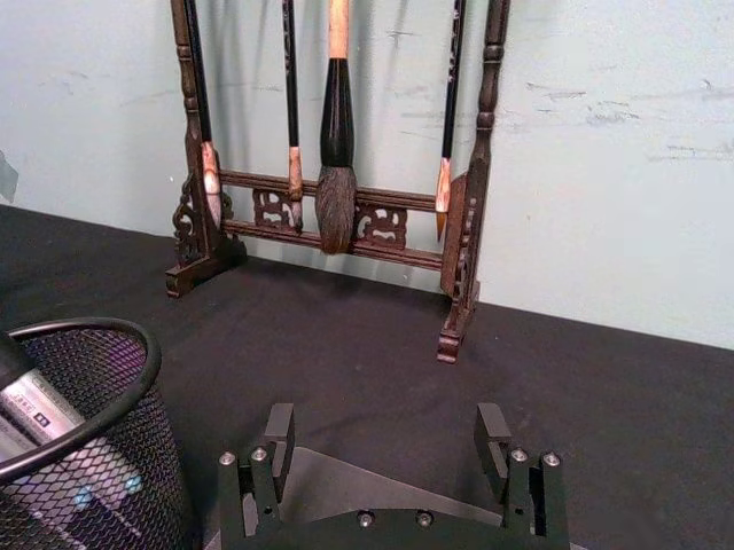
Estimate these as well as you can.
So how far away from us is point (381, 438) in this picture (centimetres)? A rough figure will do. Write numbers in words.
twenty-five centimetres
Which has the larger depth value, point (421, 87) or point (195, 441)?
point (421, 87)
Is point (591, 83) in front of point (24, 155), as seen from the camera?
yes
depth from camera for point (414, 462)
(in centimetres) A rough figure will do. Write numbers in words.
twenty-four centimetres
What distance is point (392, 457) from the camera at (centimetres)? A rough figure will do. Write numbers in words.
twenty-four centimetres
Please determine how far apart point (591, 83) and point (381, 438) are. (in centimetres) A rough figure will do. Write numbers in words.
twenty-seven centimetres
